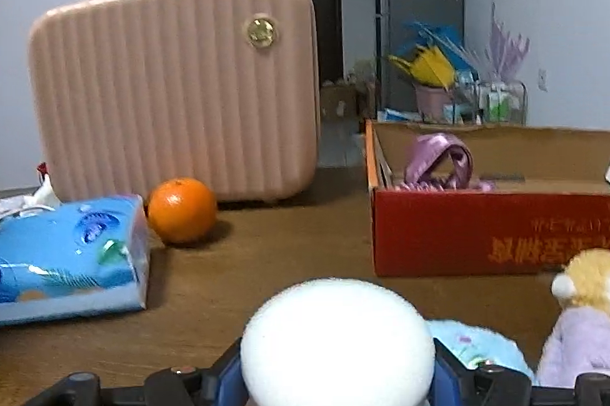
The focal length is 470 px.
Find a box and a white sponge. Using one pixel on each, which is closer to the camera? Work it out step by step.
Box: pixel (467, 235), depth ≈ 33.0 cm
White sponge: pixel (336, 360), depth ≈ 11.1 cm
Depths: 11.1 < 33.0
Closer: white sponge
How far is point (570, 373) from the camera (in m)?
0.181
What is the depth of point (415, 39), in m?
2.646
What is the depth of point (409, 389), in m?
0.111
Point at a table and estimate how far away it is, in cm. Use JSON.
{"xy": [280, 254], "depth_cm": 38.8}
